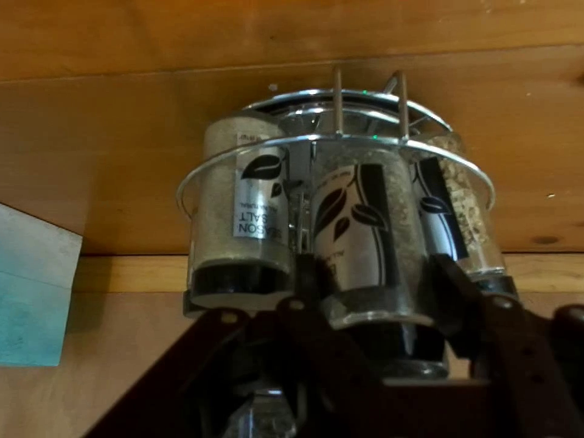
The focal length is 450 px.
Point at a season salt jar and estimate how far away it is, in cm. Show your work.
Pixel: (368, 238)
Edge pixels: (312, 235), (421, 230)
Span in the image = sqrt((421 - 312)^2 + (235 - 230)^2) = 109 px
Real span ≈ 4.0 cm
Depth = focal length * real span / span in the image = 450 * 4.0 / 109 = 16.5 cm
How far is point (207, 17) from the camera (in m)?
0.18
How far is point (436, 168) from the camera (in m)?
0.20
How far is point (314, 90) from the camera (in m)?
0.21
